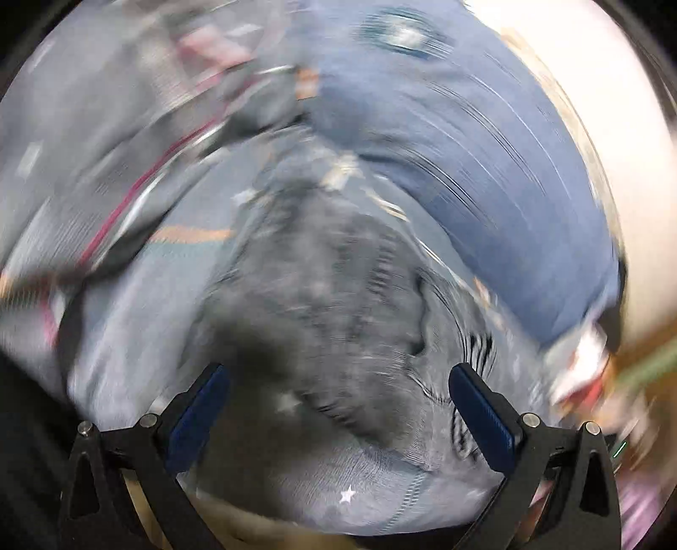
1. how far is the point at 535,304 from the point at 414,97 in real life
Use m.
0.590
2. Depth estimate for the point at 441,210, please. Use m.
0.463
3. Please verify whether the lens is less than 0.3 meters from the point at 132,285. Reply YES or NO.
YES
